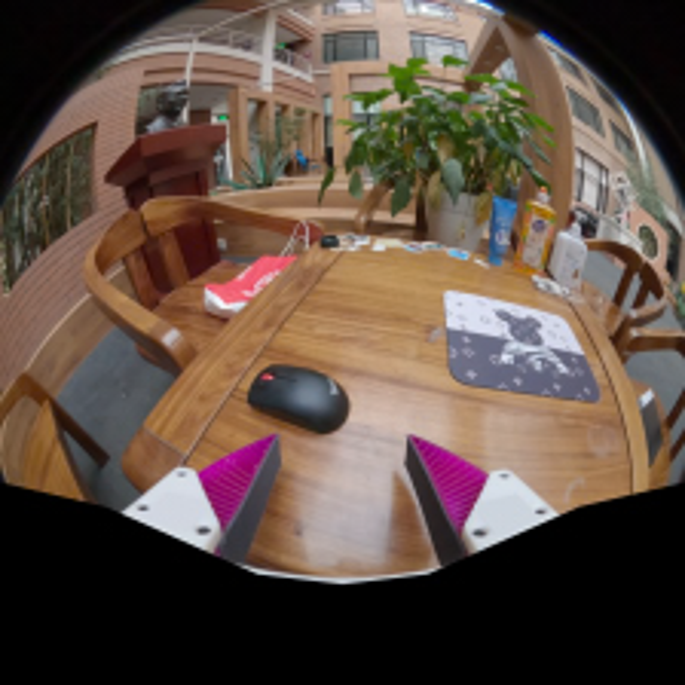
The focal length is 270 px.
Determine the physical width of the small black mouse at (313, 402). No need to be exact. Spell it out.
Forty-eight millimetres
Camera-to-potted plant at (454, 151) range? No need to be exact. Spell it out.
Seven hundred twenty-one millimetres
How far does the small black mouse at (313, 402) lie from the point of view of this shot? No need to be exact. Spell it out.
Two hundred twenty-nine millimetres
